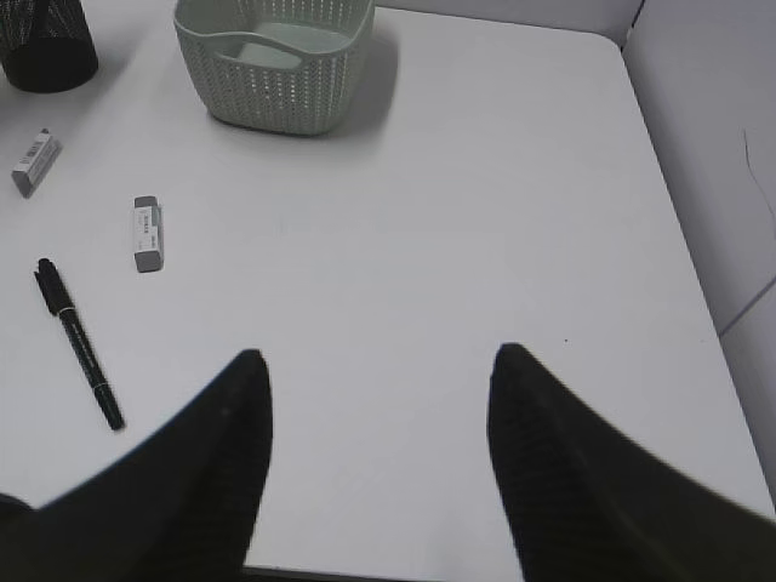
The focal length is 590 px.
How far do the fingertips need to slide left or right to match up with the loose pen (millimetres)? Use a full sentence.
Centering the tool tip on the loose pen calls for a sideways translation of 179 millimetres to the left.

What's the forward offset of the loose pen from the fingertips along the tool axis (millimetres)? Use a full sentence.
The loose pen lies ahead of the gripper tips, along the gripper axis, by 213 millimetres.

